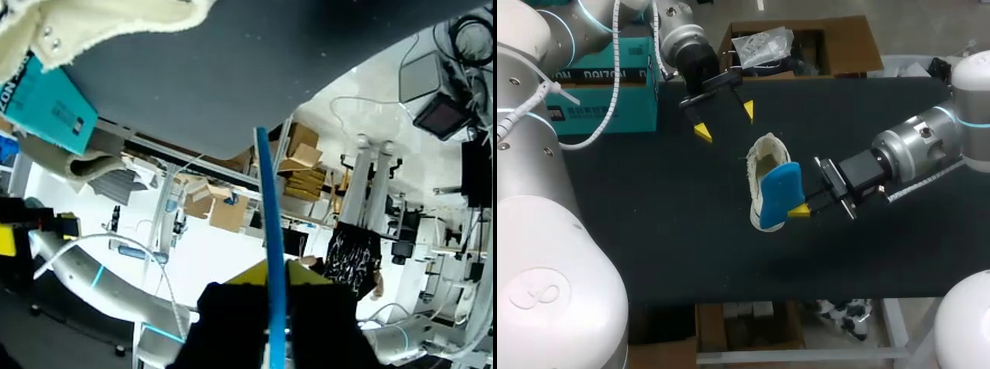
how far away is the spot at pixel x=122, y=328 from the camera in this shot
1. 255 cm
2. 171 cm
1. 255 cm
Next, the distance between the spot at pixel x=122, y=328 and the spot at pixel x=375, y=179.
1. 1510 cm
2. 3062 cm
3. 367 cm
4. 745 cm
3. 367 cm
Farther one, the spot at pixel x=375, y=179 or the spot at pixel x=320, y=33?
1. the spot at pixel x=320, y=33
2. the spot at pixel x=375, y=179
2. the spot at pixel x=375, y=179
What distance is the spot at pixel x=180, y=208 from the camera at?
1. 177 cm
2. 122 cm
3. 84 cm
1. 177 cm
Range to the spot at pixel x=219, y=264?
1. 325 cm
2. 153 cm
1. 325 cm
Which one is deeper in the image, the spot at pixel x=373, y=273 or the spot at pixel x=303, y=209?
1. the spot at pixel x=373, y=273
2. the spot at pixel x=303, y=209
2. the spot at pixel x=303, y=209
